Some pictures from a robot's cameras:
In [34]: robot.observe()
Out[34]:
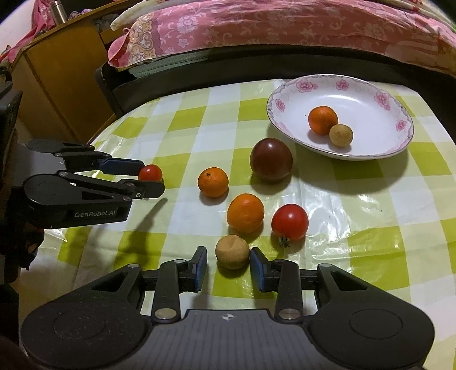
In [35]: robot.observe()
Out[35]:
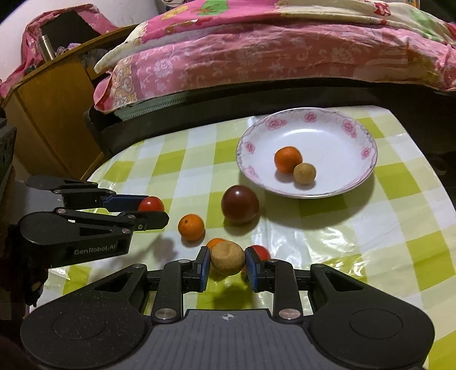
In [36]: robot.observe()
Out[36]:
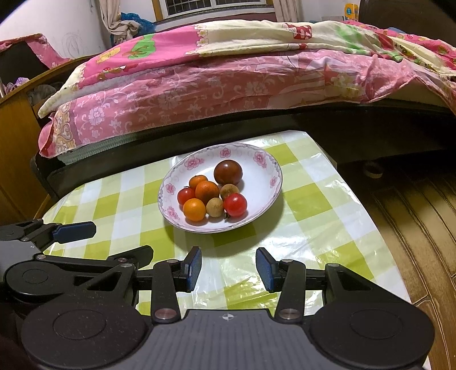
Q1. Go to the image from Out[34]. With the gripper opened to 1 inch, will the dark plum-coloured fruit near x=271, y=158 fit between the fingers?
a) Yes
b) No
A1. b

